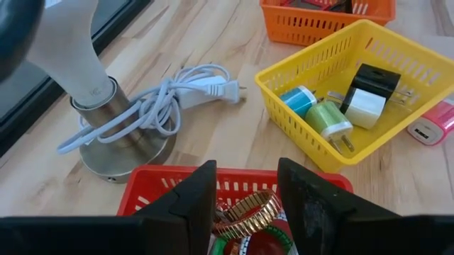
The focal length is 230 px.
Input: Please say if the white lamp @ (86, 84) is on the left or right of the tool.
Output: left
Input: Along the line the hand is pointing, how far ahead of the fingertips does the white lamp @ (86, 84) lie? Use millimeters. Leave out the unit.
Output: 73
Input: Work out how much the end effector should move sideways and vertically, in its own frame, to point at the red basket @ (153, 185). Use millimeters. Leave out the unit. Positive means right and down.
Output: (-68, 46)
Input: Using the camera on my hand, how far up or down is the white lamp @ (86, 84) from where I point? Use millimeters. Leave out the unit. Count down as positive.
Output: -29
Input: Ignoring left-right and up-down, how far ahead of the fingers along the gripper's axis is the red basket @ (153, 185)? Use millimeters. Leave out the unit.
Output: 54
